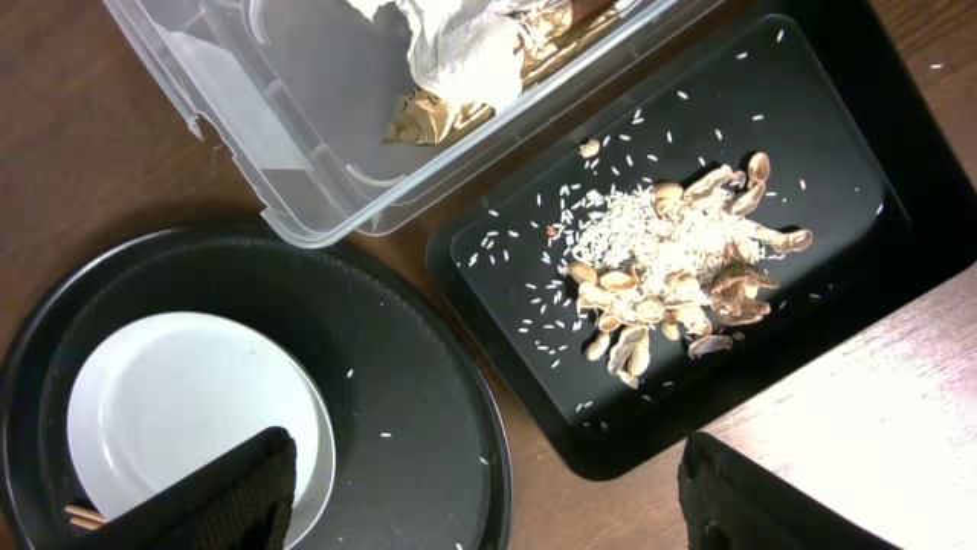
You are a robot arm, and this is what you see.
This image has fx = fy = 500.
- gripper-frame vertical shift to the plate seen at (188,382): 140 mm down
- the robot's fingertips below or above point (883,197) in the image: below
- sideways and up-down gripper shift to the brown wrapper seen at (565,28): 44 mm to the right, 81 mm up
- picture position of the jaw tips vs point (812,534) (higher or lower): higher
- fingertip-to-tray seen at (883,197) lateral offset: 244 mm to the right
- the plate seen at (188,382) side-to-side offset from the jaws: 207 mm to the left
